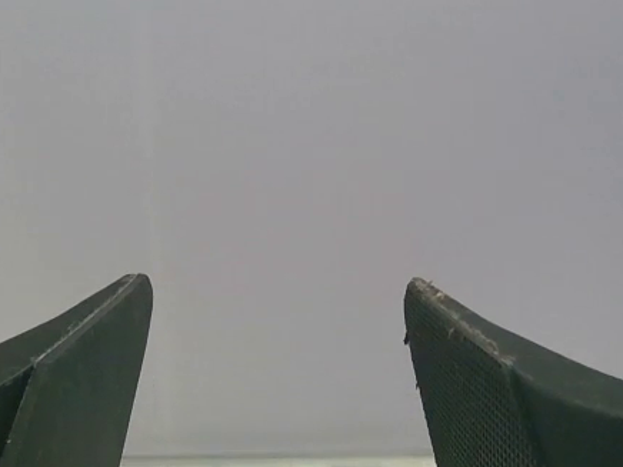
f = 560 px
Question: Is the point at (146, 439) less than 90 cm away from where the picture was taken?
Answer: yes

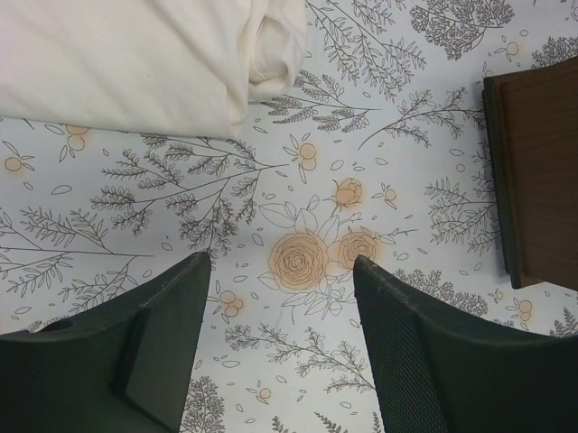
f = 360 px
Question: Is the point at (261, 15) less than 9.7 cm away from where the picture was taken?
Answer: no

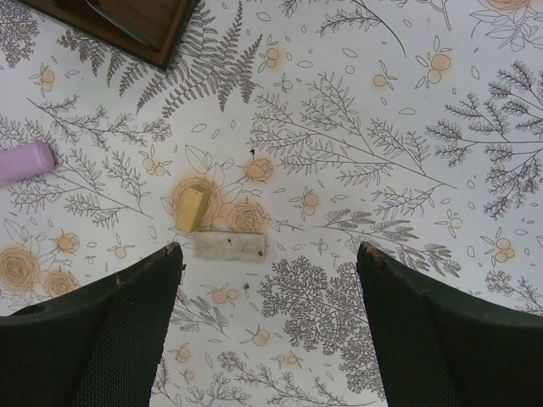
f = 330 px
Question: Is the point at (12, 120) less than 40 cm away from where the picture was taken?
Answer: yes

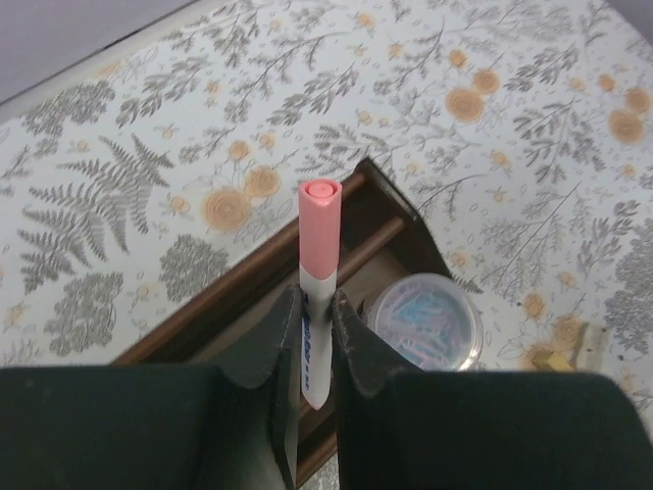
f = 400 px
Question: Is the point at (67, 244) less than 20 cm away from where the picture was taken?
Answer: no

